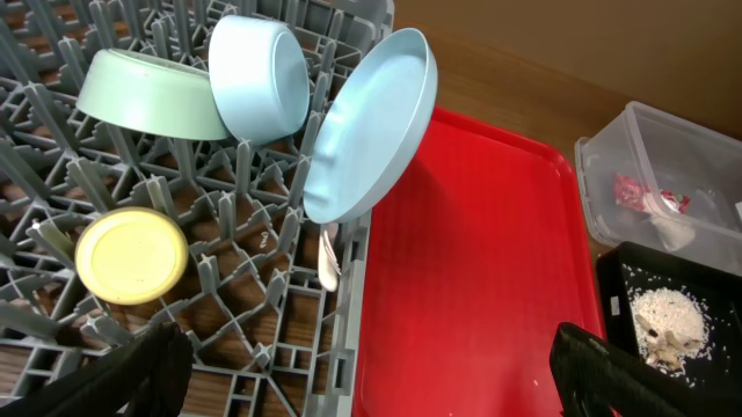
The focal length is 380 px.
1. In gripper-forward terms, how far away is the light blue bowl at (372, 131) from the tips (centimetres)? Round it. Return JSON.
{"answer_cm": 29}
